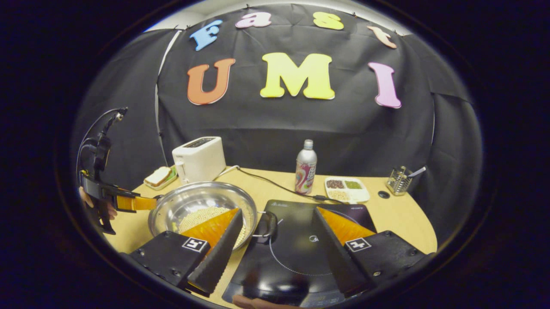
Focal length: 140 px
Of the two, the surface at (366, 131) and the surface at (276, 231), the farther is the surface at (366, 131).
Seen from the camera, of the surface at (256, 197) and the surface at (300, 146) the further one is the surface at (300, 146).
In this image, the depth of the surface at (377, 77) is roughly forty-five centimetres.
